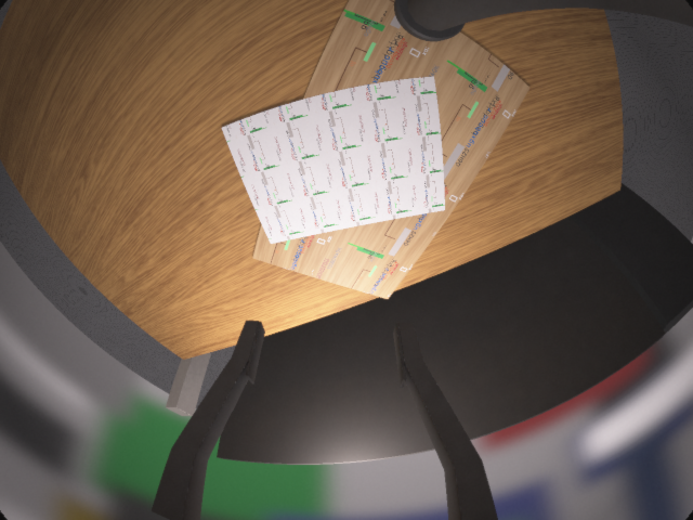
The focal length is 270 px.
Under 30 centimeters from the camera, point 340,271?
No.
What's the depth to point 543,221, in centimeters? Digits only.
41.9
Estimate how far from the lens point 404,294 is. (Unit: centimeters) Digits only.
81.7
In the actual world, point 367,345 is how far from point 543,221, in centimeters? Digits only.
56.3
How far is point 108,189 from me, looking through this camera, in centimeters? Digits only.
35.3
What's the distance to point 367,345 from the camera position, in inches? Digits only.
29.4
